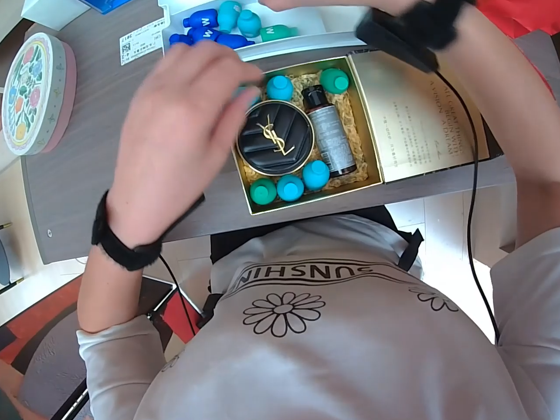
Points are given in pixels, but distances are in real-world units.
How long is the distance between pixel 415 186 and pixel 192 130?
0.266 metres

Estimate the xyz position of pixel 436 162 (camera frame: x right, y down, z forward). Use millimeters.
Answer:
(153, -49, 228)

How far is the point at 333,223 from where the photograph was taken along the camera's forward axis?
0.395 meters

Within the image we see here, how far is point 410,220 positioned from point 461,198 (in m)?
0.268

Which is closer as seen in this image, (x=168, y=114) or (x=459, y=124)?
(x=168, y=114)

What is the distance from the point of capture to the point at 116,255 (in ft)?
0.543

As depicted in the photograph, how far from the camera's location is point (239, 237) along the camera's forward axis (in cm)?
41.8

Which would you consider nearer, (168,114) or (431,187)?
(168,114)

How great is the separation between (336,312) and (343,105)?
0.202 m

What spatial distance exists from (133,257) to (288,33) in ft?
0.884

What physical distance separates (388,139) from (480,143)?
107mm

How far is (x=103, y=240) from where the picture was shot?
0.154 meters

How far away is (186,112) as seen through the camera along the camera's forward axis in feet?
0.416

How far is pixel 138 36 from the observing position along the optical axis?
0.276m

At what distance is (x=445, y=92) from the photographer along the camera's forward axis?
21.4 cm

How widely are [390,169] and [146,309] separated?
930 mm

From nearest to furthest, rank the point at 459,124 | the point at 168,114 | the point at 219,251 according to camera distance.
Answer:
the point at 168,114 < the point at 459,124 < the point at 219,251

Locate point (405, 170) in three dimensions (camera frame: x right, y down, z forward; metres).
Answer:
(0.120, -0.038, 0.234)

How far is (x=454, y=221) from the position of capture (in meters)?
0.961

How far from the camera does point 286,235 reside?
0.379m

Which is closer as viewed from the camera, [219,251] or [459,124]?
[459,124]

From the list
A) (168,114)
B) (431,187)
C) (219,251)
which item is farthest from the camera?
(219,251)

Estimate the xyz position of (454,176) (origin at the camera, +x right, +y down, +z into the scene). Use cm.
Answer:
(22.6, -4.6, 29.1)
